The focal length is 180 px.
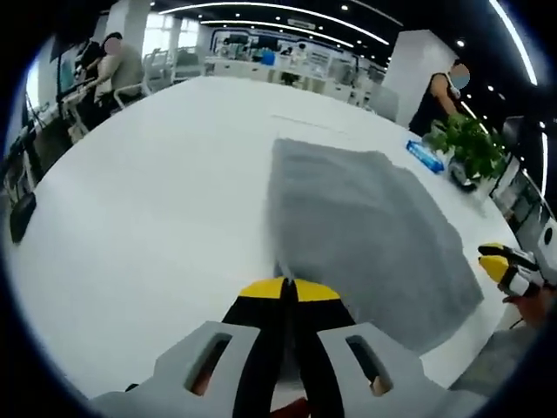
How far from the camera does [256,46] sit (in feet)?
12.10

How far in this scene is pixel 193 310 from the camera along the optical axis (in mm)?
107

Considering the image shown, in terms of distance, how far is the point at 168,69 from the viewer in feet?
5.01

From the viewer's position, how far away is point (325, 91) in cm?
223.4

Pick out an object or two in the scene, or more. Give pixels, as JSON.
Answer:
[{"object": "grey towel", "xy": [365, 231]}]

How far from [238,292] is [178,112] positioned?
422mm

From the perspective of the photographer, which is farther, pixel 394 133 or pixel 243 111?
pixel 394 133

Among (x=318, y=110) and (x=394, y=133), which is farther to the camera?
(x=394, y=133)

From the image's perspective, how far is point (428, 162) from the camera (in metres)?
0.50

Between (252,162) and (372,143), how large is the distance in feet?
1.25

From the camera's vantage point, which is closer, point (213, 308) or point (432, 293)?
point (213, 308)

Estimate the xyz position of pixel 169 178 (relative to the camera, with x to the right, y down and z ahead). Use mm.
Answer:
(-144, -31, 195)

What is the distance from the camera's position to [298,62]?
2.46m

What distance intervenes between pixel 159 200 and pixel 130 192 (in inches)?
2.00

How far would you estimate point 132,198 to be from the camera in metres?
0.16

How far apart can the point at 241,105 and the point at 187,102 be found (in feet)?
0.53

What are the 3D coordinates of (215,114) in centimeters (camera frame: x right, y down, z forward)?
(-16.1, -20.3, 36.8)

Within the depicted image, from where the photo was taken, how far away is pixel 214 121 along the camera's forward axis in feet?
1.10
